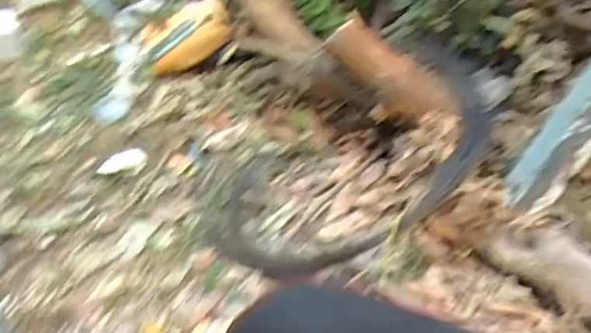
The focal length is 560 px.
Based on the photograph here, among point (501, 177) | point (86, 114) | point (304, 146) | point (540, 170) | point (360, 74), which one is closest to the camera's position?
point (540, 170)

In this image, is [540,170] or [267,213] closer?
[540,170]

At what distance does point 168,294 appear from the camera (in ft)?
3.060

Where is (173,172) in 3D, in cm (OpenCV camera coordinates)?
(-26.8, 1.3, 122.2)

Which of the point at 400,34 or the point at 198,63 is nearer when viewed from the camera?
the point at 400,34

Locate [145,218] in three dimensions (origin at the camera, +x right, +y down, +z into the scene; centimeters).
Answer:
(-30.1, 10.4, 111.7)

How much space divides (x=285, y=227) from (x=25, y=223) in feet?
1.718

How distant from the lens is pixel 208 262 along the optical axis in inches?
38.47

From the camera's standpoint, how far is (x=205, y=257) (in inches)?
38.86

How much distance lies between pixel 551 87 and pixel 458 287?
0.440m

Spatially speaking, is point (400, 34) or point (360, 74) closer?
point (360, 74)

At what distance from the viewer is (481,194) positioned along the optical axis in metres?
0.898

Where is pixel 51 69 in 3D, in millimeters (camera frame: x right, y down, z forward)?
(-823, -327, 1884)

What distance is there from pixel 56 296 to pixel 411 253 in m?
0.587

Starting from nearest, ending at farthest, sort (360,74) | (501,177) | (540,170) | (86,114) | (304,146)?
(540,170), (501,177), (360,74), (304,146), (86,114)

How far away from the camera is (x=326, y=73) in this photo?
1116 millimetres

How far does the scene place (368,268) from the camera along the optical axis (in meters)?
0.917

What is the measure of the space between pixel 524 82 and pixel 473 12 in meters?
0.200

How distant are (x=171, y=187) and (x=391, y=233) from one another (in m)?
0.496

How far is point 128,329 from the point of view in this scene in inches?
34.30

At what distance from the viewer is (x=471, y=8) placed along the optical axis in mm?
1176

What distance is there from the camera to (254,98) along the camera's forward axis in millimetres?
1477

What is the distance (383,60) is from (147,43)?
85.0 cm
